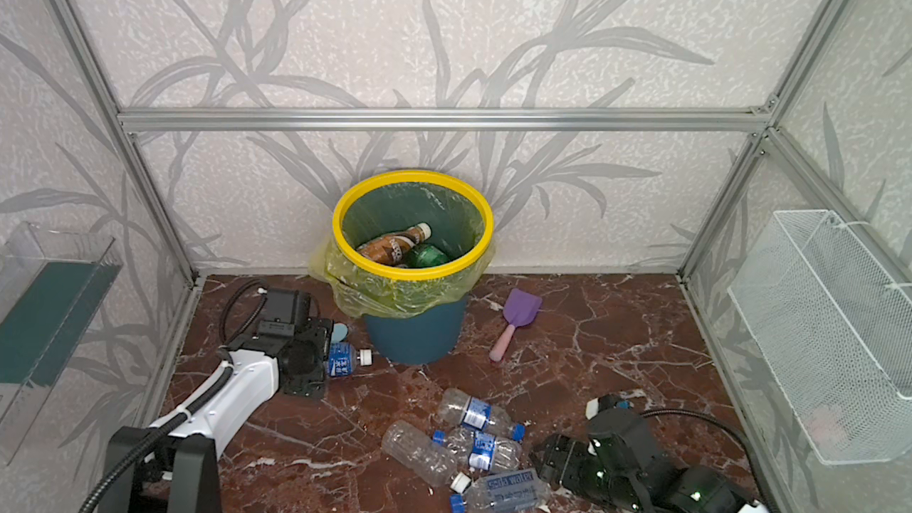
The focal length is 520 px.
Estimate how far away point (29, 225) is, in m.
0.767
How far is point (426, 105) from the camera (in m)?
0.975
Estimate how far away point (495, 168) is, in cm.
108.6
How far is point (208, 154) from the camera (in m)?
1.041
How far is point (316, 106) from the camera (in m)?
0.973
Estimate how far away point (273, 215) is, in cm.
116.4
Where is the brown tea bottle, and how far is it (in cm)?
(384, 250), 97.8 cm
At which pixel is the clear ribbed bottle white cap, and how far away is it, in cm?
(436, 462), 87.7 cm
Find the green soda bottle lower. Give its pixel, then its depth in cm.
(418, 257), 102.4 cm
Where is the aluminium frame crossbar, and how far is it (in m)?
(134, 121), 0.960 m
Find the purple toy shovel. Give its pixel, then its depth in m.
(522, 308), 1.167 m
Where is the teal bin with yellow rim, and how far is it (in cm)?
(433, 339), 111.3 cm
